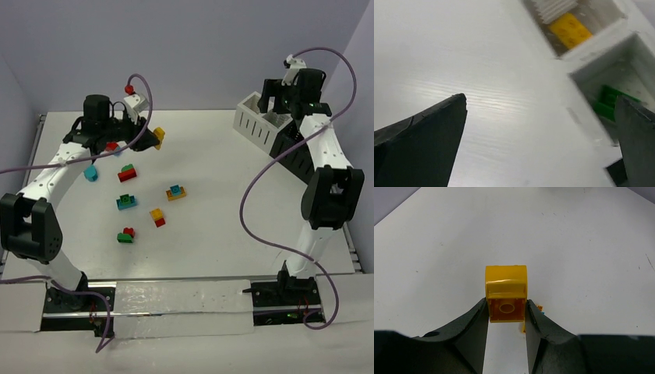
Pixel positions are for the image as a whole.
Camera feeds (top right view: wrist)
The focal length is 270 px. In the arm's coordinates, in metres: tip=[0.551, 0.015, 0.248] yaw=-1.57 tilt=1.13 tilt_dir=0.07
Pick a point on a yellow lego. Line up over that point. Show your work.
Yellow lego: at (570, 30)
Going straight down, the gripper lands at: (571, 122)
Gap right in the image: about 0.006 m
Gap up in the image: about 0.104 m
Image right, in the arm's axes = (cos(yaw), sin(yaw)) = (cos(-1.57), sin(-1.57)) = (0.001, -1.000)
Image up, in the arm's axes = (-sin(yaw), cos(yaw)) = (1.000, 0.001)
Move = gap right * image right + gap up * image up = 0.006 * (0.001, -1.000) + 0.104 * (1.000, 0.001) = (0.104, -0.006) m
New position = tip + move = (0.551, 0.015) + (0.104, -0.006) = (0.655, 0.009) m
Distance to move = sqrt(0.104^2 + (-0.006)^2) = 0.104 m
Lined up before moving (within 0.02 m)? 0.104 >= 0.02, so no
